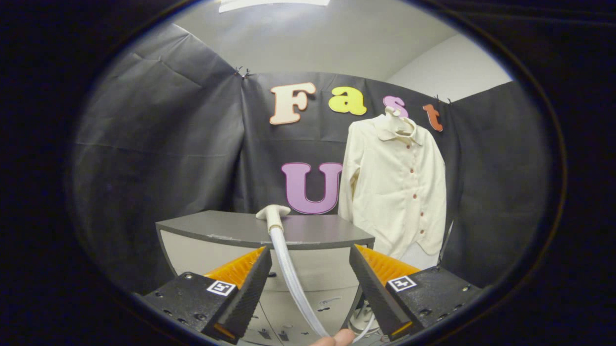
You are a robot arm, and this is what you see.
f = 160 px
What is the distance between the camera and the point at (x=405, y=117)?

52 cm

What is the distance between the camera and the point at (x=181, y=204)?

45 cm

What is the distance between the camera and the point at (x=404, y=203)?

43 cm

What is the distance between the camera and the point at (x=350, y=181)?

47 cm

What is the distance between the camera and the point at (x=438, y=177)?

48 cm

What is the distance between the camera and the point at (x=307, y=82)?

87 cm

